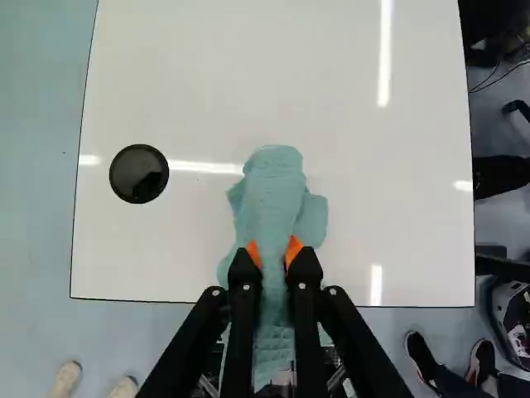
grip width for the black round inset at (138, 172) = 8.9 centimeters
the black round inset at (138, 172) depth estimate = 29.2 centimeters
